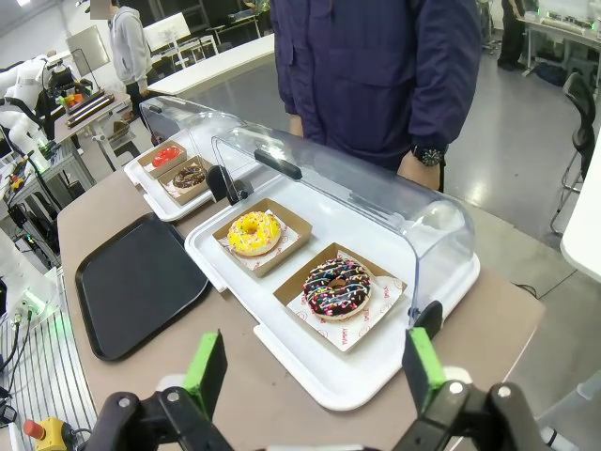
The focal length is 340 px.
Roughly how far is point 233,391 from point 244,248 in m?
0.227

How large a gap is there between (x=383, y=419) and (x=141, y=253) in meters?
0.575

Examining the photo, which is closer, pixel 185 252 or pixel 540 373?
pixel 185 252

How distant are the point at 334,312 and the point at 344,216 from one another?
0.209 meters

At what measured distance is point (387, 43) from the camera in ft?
1.669

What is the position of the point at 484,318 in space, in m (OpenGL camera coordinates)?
(0.240, -0.105, -0.383)

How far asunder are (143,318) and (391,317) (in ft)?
1.351

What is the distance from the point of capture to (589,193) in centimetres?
48.6

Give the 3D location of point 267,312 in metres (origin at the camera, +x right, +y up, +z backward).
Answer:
(-0.042, -0.113, -0.501)

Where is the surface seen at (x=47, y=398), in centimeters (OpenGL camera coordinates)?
(-47.6, -31.2, -48.0)

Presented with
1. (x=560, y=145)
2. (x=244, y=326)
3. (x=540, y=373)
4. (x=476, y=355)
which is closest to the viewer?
(x=476, y=355)

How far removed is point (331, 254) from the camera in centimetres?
51.9

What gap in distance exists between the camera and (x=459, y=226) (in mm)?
323

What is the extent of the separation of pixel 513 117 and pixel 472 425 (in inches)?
104.69

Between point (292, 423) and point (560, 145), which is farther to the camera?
point (560, 145)

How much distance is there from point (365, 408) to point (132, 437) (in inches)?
13.33

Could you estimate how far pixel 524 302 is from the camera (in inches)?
14.78

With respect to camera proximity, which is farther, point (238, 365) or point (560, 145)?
point (560, 145)

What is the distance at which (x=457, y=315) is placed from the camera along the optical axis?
0.402 m

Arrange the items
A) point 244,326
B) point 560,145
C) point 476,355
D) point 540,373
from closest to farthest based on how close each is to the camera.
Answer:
point 476,355 < point 244,326 < point 540,373 < point 560,145

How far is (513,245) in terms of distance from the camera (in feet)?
4.287

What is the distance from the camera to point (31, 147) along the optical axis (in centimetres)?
130.0

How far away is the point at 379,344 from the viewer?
0.404 meters
